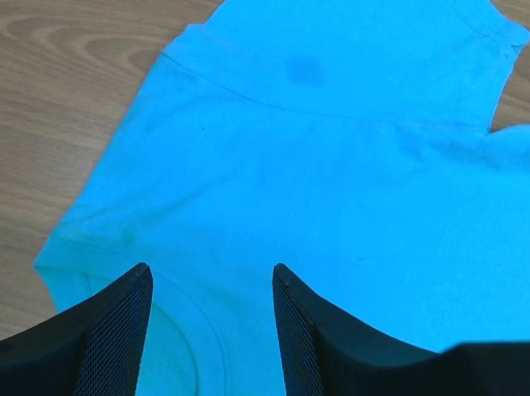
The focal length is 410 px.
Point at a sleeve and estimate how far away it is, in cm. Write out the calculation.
Position in the image: (370, 44)
Endpoints: (186, 30), (518, 51)
Span in the image = √((518 − 186)² + (51 − 30)²) = 333 px
Real span ≈ 21.7 cm
Depth = focal length × real span ÷ span in the image = 410 × 21.7 ÷ 333 = 26.7 cm
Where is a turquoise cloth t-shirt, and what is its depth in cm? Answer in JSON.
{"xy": [305, 132], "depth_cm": 24.8}
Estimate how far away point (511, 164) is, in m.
0.261
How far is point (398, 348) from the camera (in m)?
0.072
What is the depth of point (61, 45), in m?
0.234
